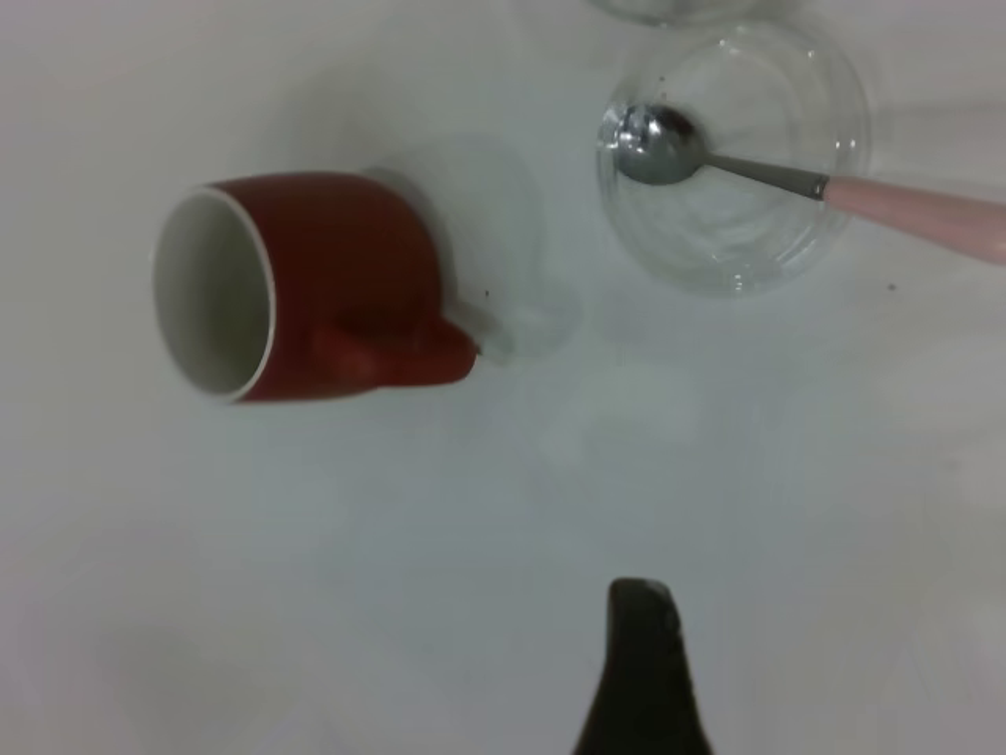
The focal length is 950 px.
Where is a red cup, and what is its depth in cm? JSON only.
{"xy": [299, 290], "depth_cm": 33.5}
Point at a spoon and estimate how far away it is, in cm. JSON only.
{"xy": [662, 150], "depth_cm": 32.9}
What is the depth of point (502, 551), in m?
0.402
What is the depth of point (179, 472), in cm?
55.4
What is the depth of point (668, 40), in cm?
32.4
